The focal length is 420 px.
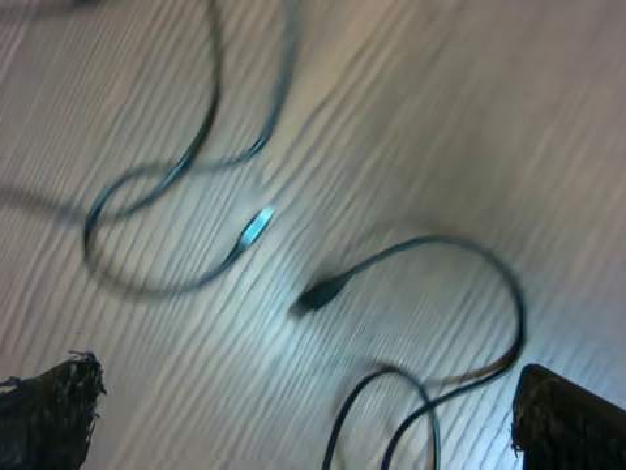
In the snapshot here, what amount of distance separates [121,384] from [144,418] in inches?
1.17

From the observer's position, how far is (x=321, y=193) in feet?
0.976

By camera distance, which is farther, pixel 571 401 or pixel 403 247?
pixel 403 247

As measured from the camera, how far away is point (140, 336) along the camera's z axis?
0.307 meters

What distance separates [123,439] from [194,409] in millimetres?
59

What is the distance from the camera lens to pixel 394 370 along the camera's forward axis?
29.7 centimetres

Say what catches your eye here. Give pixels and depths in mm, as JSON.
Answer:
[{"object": "silvery plug", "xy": [256, 226], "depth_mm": 298}, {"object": "black plug", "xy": [314, 300], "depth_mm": 297}]

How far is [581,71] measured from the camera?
286 millimetres

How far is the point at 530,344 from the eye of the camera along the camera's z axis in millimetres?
292

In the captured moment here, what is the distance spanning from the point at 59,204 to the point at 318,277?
0.649 ft

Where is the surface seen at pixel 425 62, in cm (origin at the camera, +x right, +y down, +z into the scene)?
(7.8, -12.0, 29.1)

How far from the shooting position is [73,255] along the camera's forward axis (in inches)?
12.13

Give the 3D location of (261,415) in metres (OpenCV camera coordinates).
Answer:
(-0.037, 0.130, 0.303)

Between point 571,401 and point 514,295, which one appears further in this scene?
point 514,295

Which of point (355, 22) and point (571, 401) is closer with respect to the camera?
point (571, 401)

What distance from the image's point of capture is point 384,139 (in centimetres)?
29.4

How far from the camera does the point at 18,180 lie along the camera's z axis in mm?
309

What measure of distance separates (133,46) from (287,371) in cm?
25.8
